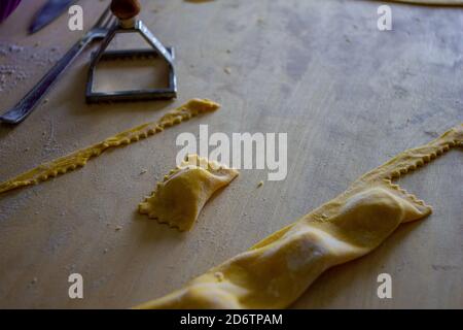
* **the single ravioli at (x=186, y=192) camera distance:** 45.6cm
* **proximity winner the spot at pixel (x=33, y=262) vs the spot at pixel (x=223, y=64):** The spot at pixel (x=33, y=262)
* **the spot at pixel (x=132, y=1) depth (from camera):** 51.1cm
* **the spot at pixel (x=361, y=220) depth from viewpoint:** 44.1cm
